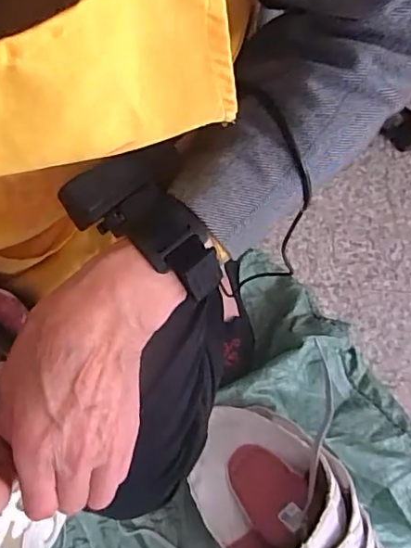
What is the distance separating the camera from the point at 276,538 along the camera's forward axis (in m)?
0.63

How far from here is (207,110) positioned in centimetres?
24.3

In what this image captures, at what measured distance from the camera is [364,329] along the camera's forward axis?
2.514ft

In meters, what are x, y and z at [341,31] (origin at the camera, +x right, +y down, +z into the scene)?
(0.061, -0.114, 0.267)

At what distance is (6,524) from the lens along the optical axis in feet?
1.07

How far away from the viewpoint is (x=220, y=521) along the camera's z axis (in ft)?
2.08

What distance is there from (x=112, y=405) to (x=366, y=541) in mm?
454

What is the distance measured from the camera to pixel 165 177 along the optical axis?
0.29 m

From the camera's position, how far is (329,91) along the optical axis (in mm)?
272

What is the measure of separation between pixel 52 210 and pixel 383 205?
22.79 inches

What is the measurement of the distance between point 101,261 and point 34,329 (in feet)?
0.17

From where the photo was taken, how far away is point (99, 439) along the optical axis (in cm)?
27.7

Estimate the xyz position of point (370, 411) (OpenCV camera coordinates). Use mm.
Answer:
(205, 178, 735)

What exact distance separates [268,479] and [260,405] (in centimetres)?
9.1

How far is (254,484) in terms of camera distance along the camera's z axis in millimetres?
659

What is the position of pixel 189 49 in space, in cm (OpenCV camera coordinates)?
(-0.8, -8.4, 20.5)

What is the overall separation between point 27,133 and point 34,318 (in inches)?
4.61
